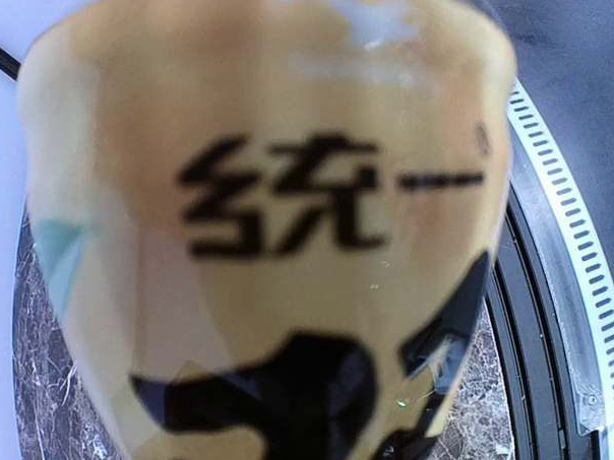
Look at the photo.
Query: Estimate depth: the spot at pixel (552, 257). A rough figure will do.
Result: Roughly 25 cm.
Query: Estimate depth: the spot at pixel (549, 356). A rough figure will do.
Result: Roughly 23 cm.
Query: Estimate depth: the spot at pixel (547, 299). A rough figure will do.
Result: Roughly 25 cm.
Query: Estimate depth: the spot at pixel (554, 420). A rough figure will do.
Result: Roughly 21 cm.
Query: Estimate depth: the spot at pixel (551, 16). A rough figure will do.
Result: Roughly 32 cm.
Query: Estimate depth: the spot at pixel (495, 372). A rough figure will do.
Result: Roughly 24 cm.
